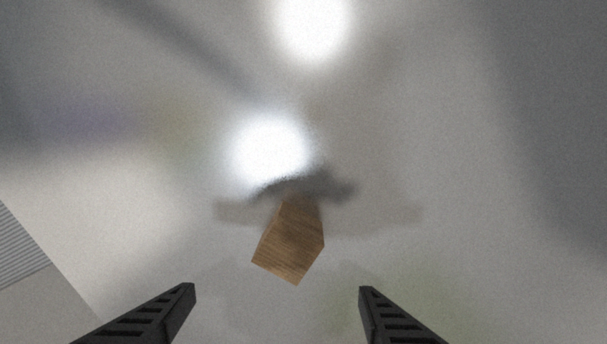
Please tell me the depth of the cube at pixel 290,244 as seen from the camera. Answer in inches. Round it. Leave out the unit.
6
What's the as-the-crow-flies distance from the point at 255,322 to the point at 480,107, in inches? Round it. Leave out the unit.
11
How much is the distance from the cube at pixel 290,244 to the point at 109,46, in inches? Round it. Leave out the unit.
8
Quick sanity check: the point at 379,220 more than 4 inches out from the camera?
yes
